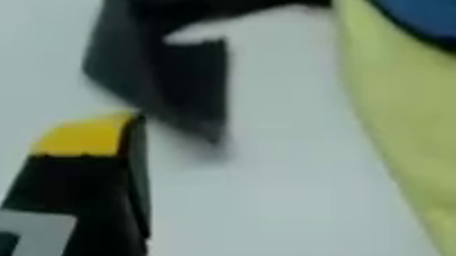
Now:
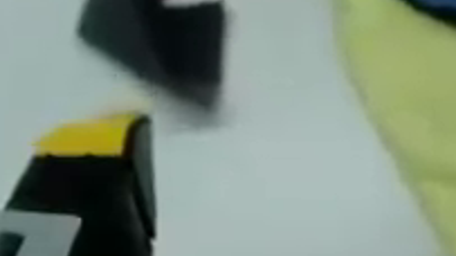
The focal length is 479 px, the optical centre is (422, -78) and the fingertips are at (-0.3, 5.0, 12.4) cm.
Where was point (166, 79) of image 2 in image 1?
[171, 115]
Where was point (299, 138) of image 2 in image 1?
[306, 171]
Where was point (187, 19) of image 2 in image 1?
[190, 56]
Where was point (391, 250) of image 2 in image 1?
out of view
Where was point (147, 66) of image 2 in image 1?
[152, 102]
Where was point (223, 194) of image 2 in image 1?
[232, 227]
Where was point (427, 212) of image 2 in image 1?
[435, 240]
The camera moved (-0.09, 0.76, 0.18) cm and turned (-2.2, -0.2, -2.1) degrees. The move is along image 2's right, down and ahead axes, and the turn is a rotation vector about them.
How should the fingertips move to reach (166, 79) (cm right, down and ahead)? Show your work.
Same point in image 1: (171, 115)
Lens distortion: too large to triangulate
Estimated depth ≈ 22.7 cm
Right of the camera ≈ -14.1 cm
Down from the camera ≈ 8.7 cm
Offset = (right, down, depth) - fingertips = (-14.1, 8.7, 22.7) - (-0.3, 5.0, 12.4) = (-13.8, 3.7, 10.3) cm
Between the fingers? no
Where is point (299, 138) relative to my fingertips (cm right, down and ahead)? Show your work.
Same point in image 1: (306, 171)
Lens distortion: too large to triangulate
Estimated depth ≈ 20.8 cm
Right of the camera ≈ -5.9 cm
Down from the camera ≈ 10.4 cm
Offset = (right, down, depth) - fingertips = (-5.9, 10.4, 20.8) - (-0.3, 5.0, 12.4) = (-5.6, 5.4, 8.4) cm
Between the fingers? no
